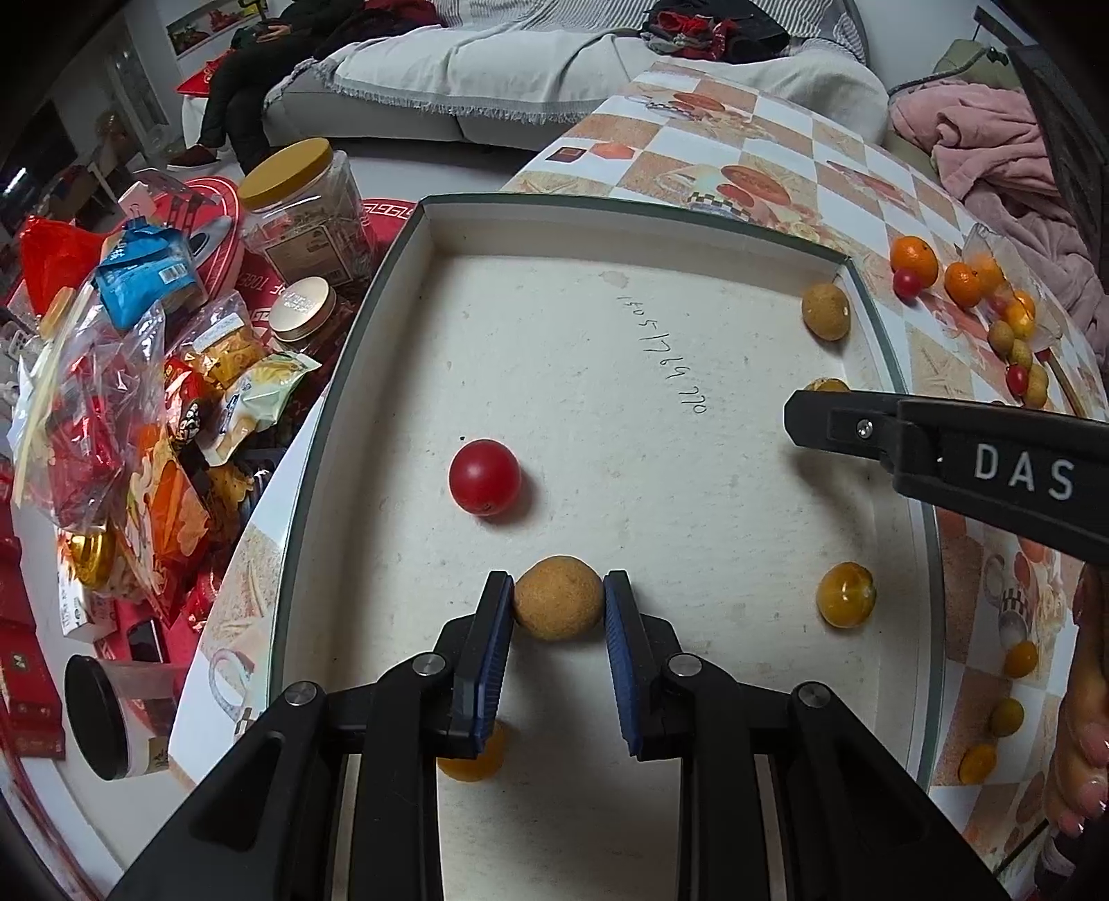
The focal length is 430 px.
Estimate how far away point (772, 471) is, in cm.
14.7
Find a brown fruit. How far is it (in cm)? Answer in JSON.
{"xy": [560, 595], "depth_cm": 10.8}
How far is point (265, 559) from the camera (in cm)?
13.6
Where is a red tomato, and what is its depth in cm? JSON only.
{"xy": [483, 477], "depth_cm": 12.3}
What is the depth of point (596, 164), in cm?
22.4
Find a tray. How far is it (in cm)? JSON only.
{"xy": [502, 324], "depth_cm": 16.8}
